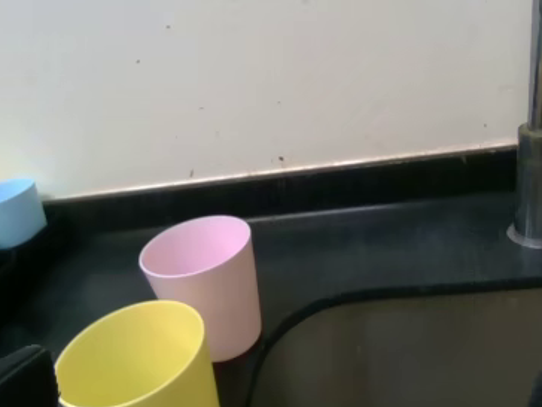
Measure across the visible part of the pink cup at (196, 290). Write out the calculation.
True size ~ 6.6 cm
Edge pixels: (157, 295), (256, 284)
Apparent size = sqrt((256 - 157)**2 + (295 - 284)**2) = 100 px
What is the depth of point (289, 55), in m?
0.461
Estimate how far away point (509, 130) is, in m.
0.467
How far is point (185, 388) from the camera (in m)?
0.231
